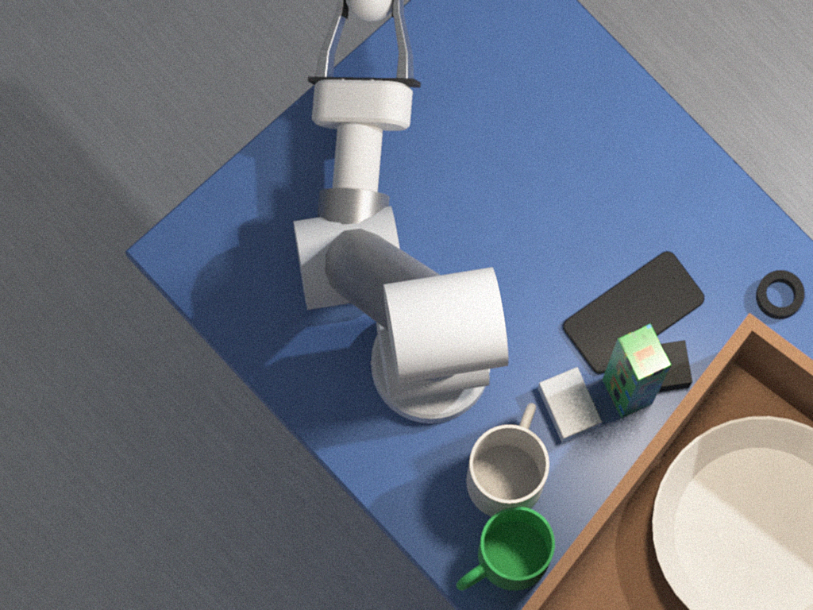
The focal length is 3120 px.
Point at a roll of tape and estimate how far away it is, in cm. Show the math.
Pixel: (785, 279)
Edge pixels: (769, 316), (791, 272)
Apparent size = sqrt((791 - 769)^2 + (316 - 272)^2) = 49 px
Actual size: about 5.4 cm
Depth = focal length * actual size / apparent size = 3120 * 5.4 / 49 = 343.8 cm
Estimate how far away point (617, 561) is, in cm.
334.7
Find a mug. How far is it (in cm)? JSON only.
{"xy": [507, 467], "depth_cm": 336.7}
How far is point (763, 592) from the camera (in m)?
3.338
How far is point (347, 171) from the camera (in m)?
3.349
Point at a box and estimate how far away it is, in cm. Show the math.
Pixel: (569, 404)
Edge pixels: (557, 376), (582, 433)
Apparent size = sqrt((582 - 557)^2 + (433 - 376)^2) = 62 px
Actual size: about 6.8 cm
Depth = focal length * actual size / apparent size = 3120 * 6.8 / 62 = 342.2 cm
